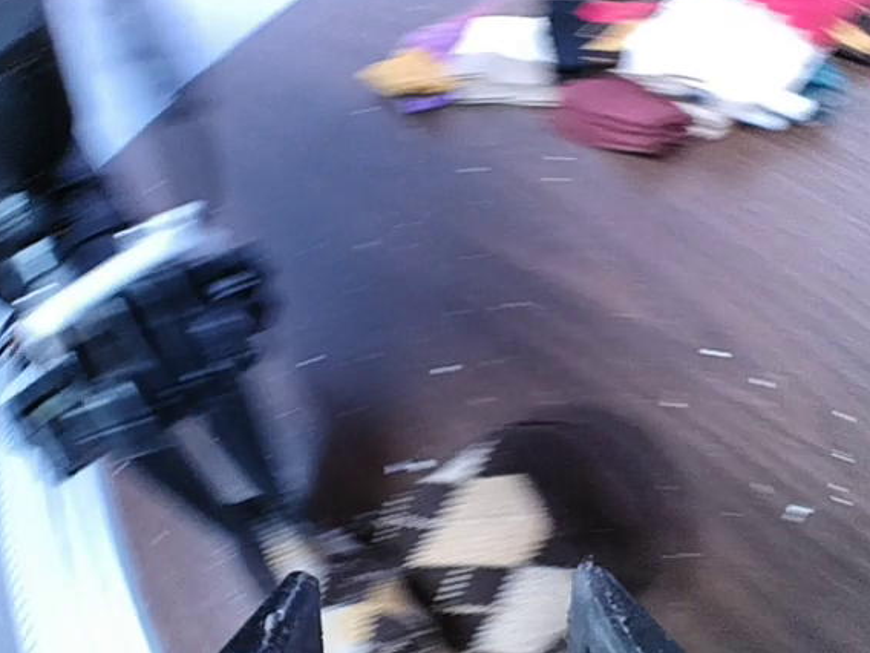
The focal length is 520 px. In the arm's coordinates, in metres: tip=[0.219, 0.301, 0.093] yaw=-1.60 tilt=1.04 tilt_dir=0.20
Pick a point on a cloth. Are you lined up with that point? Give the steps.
Cloth: at (608, 114)
Where the gripper would land, going straight down: (522, 604)
Gap right in the image ≈ 0.066 m
Gap up in the image ≈ 0.205 m
Image right, in the arm's axes = (cos(yaw), sin(yaw)) = (cos(-1.60), sin(-1.60)) = (-0.029, -1.000)
Image up, in the arm's axes = (-sin(yaw), cos(yaw)) = (1.000, -0.029)
Move = gap right * image right + gap up * image up = 0.066 * (-0.029, -1.000) + 0.205 * (1.000, -0.029) = (0.203, -0.072) m
Target = tip + move = (0.219, 0.301) + (0.203, -0.072) = (0.422, 0.229) m
Length of the move = sqrt(0.203^2 + (-0.072)^2) = 0.215 m
Lined up (within 0.02 m)? 0.215 >= 0.02, so no
